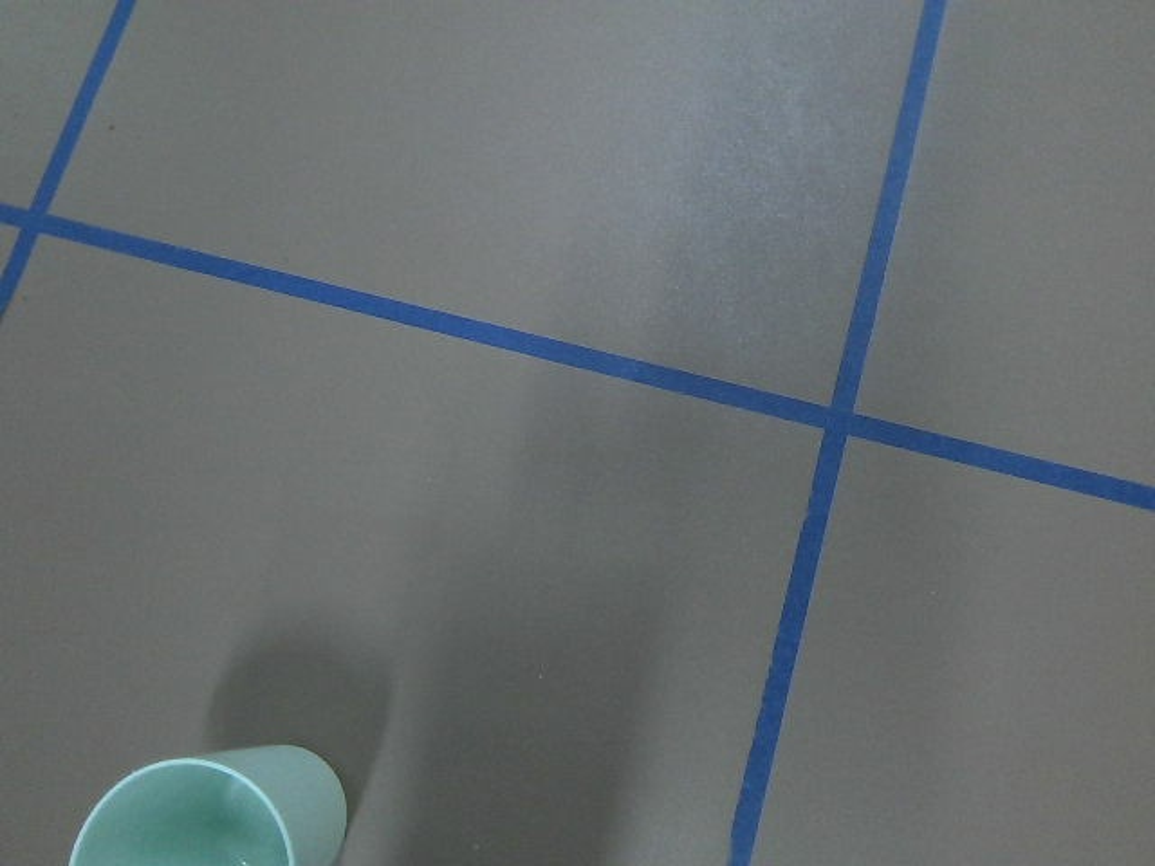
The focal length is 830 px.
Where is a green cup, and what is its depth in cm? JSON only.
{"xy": [222, 829], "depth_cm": 34.9}
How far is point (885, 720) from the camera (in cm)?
34.6
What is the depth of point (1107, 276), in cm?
37.2
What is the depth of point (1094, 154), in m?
0.38
